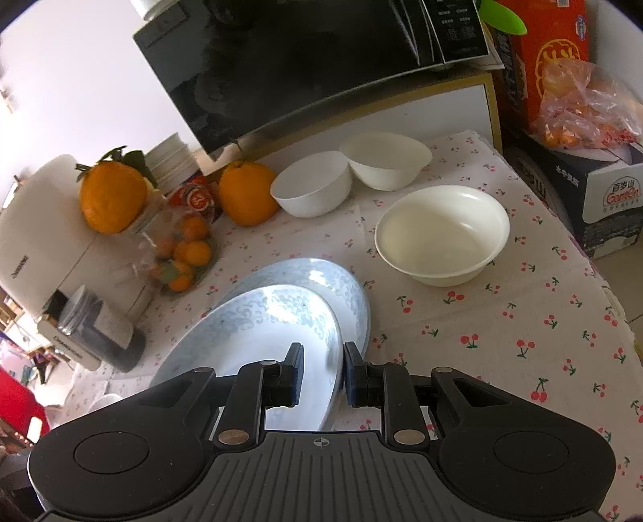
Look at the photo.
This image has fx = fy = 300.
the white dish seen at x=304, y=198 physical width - 93 mm
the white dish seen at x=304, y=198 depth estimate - 340 mm
